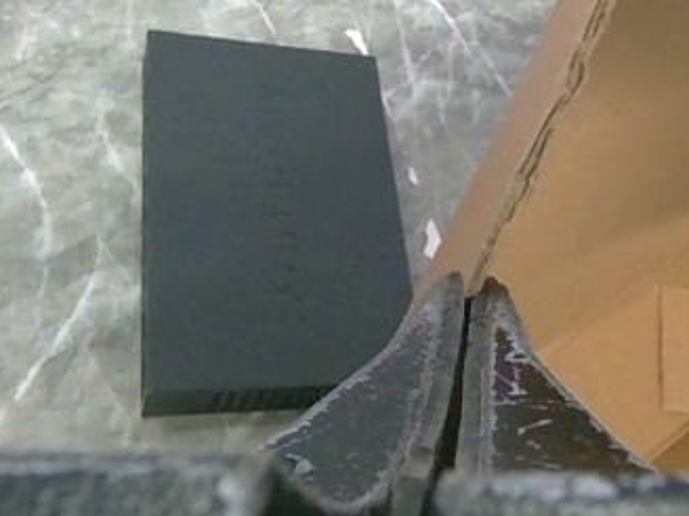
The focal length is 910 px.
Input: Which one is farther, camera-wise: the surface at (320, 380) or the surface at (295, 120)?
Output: The surface at (295, 120).
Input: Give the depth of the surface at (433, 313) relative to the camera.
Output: 0.122 metres.
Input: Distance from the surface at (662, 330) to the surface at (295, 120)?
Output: 0.186 metres.
